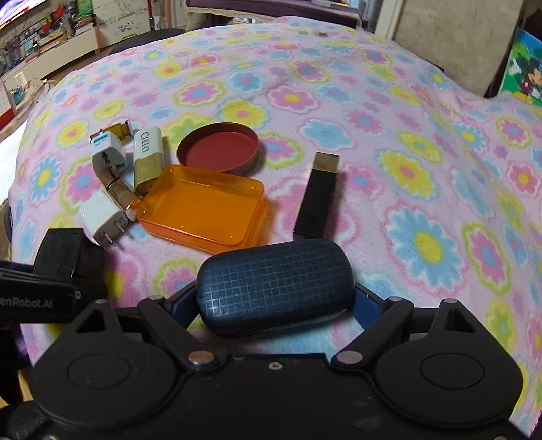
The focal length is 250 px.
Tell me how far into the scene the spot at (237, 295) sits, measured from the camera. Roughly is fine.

Seen from the camera, the spot at (237, 295) lies at a depth of 11 cm.

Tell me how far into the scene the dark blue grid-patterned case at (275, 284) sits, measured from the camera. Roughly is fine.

Seen from the camera, the dark blue grid-patterned case at (275, 284) lies at a depth of 11 cm.

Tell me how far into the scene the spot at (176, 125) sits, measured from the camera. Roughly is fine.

Seen from the camera, the spot at (176, 125) lies at a depth of 25 cm.

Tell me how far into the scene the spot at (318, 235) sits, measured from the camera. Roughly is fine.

Seen from the camera, the spot at (318, 235) lies at a depth of 16 cm.

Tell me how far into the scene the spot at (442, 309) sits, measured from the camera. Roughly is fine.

Seen from the camera, the spot at (442, 309) lies at a depth of 7 cm.

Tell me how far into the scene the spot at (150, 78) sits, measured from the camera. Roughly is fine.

Seen from the camera, the spot at (150, 78) lies at a depth of 33 cm.

